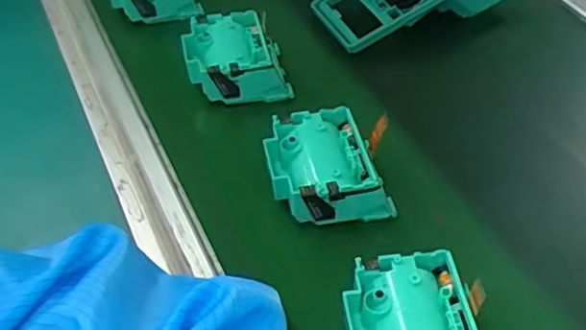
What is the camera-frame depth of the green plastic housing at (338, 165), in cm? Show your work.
Edge pixels: (273, 197), (391, 198)
Physical size across the view: about 8.0 cm
Apparent size = sqrt((391 - 273)^2 + (198 - 197)^2) = 118 px
Focal length: about 620 px
Depth = focal length * physical size / apparent size = 620 * 8.0 / 118 = 42.0 cm
